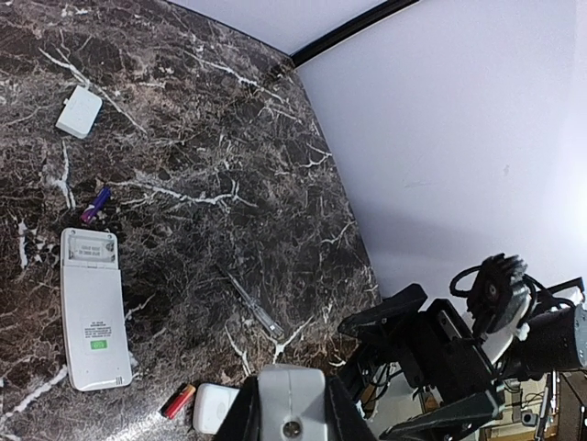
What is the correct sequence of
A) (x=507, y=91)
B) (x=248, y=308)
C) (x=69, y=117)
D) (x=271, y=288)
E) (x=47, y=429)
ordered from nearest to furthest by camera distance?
1. (x=47, y=429)
2. (x=69, y=117)
3. (x=248, y=308)
4. (x=271, y=288)
5. (x=507, y=91)

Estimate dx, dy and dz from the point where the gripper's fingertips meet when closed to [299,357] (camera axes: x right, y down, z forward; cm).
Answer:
(1.8, 14.4, 33.8)

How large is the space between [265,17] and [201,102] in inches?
14.31

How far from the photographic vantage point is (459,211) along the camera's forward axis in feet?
2.23

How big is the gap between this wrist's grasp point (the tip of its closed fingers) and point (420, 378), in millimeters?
189

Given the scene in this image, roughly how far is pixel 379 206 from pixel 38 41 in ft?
2.54

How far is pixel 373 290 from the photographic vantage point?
2.357 ft

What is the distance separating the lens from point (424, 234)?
73.4 cm

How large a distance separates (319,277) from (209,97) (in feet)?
1.15

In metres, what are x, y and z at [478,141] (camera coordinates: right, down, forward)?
(0.456, -0.188, 0.633)

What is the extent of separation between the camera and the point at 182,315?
0.31 meters

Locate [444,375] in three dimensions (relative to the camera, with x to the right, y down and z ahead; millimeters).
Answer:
(129, 124, 212)

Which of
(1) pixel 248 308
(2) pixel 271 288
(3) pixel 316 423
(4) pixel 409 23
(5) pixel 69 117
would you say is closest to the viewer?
(3) pixel 316 423

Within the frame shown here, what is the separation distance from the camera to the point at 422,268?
746 mm

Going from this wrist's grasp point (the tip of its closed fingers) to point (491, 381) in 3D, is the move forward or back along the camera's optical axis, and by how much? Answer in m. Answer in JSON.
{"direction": "forward", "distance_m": 0.077}

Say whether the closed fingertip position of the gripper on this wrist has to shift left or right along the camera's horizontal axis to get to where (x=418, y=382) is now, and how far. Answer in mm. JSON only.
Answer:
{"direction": "right", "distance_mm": 110}

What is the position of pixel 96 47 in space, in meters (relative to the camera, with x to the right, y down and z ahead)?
(-0.234, -0.215, 0.299)

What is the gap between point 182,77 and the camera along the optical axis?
0.41 metres

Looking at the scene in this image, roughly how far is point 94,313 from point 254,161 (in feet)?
1.13

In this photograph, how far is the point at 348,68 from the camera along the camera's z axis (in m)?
0.78

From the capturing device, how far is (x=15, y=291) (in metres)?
0.18

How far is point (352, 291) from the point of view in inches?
24.73

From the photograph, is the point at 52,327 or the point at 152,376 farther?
the point at 152,376

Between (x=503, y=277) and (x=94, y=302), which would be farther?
(x=94, y=302)

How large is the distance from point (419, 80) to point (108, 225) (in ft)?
2.45

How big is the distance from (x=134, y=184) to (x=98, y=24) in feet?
0.77

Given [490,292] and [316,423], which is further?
[490,292]
